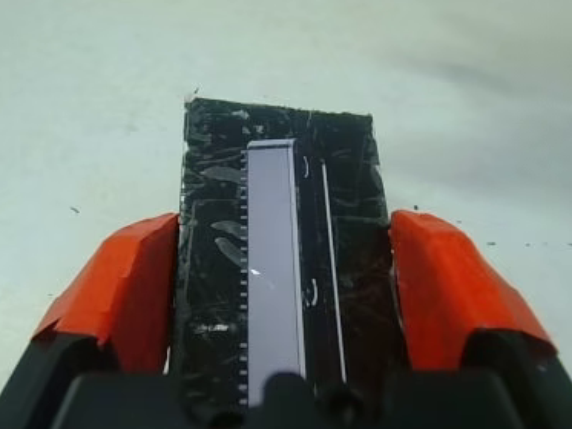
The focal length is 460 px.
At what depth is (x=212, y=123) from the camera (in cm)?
13.7

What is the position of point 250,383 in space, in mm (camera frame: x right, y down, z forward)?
(-8, 36, 95)

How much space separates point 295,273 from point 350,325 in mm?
18

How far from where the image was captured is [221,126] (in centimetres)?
13.7

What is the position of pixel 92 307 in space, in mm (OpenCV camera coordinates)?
(-34, 16, 80)

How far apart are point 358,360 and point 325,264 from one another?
2.5 cm

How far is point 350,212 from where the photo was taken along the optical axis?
12.4cm

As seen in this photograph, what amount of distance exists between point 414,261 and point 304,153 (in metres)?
0.05

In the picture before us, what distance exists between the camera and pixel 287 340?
101mm

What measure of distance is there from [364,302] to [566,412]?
5.2 cm

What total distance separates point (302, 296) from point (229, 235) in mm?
25

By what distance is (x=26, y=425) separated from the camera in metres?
0.06

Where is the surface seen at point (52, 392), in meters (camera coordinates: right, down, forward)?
(-0.035, 0.026, 0.066)

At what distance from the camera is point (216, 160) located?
13.0 centimetres

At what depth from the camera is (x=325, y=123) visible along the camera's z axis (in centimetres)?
14.3

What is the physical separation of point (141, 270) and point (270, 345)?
0.03 metres

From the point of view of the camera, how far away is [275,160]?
0.13 m

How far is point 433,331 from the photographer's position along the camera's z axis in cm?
9.1
